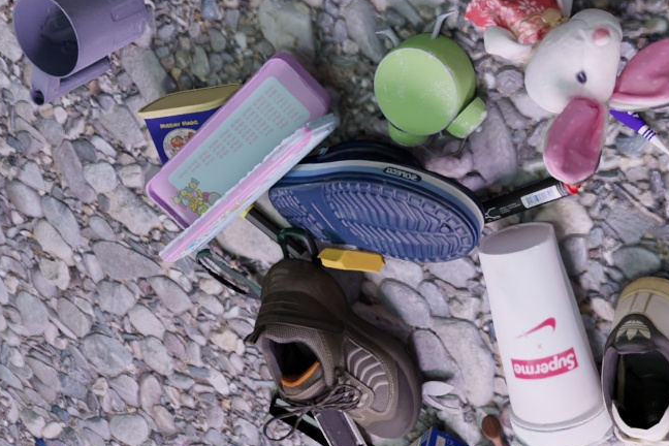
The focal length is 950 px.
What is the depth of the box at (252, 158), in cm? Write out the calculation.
Edges: (159, 255), (328, 93)
Actual size across the line of sight ≈ 21.5 cm
Apparent size = √((328 − 159)² + (255 − 93)²) = 234 px
Distance from the camera = focal length × actual size / apparent size = 950 × 21.5 / 234 = 87.3 cm
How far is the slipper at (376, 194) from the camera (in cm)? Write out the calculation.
Edges: (271, 188), (482, 235)
Actual size across the line of sight ≈ 19.7 cm
Apparent size = √((482 − 271)² + (235 − 188)²) = 216 px
Distance from the camera = focal length × actual size / apparent size = 950 × 19.7 / 216 = 86.6 cm
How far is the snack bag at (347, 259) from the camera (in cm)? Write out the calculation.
Edges: (318, 256), (384, 263)
Actual size across the line of sight ≈ 6.5 cm
Apparent size = √((384 − 318)² + (263 − 256)²) = 66 px
Distance from the camera = focal length × actual size / apparent size = 950 × 6.5 / 66 = 93.6 cm
